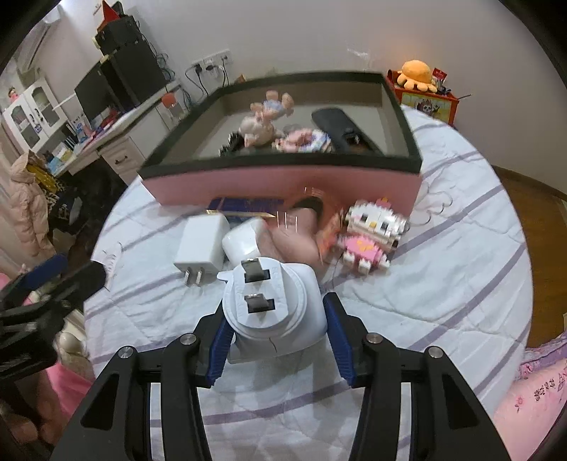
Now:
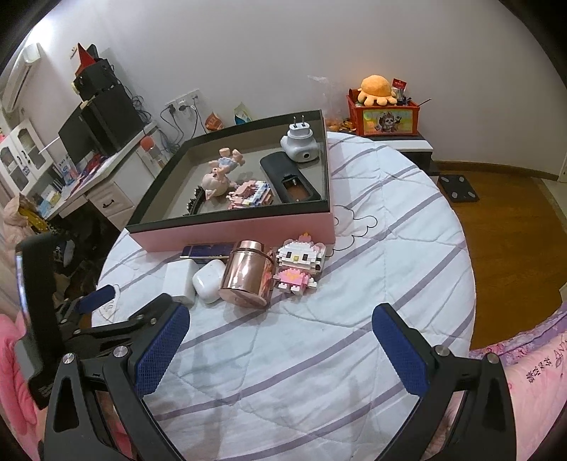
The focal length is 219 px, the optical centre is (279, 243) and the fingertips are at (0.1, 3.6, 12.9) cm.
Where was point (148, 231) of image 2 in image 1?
[168, 176]
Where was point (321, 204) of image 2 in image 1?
[407, 162]
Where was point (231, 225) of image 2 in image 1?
[281, 174]
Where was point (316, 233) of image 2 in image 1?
[395, 201]
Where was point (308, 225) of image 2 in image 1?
[386, 187]
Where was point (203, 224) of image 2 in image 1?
[244, 169]
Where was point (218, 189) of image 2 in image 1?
[262, 137]
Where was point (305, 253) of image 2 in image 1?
[385, 221]
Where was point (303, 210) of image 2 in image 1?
[384, 166]
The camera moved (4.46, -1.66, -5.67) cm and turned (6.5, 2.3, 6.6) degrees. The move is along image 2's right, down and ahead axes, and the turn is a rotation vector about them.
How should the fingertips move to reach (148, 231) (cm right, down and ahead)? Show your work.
Same point in image 1: (168, 176)
Lens distortion: too large to triangulate
Depth ≈ 25.7 cm
Right of the camera ≈ -17.6 cm
Down from the camera ≈ -1.6 cm
Offset = (right, down, depth) - fingertips = (-17.6, -1.6, 25.7) - (0.1, 3.6, 12.9) = (-17.7, -5.2, 12.8) cm
Is that point where the fingertips would close? no
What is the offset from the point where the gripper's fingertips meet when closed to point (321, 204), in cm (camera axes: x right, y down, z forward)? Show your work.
Same point in image 1: (407, 162)
Lens distortion: too large to triangulate
Depth ≈ 18.9 cm
Right of the camera = (x - centre x) × depth / focal length = (321 - 279) × 18.9 / 219 = 3.6 cm
Down from the camera = (y - centre y) × depth / focal length = (204 - 243) × 18.9 / 219 = -3.4 cm
Offset = (right, down, depth) - fingertips = (3.6, -3.4, 18.9) - (0.1, 3.6, 12.9) = (3.5, -7.0, 6.0) cm
Is that point where the fingertips would close? no
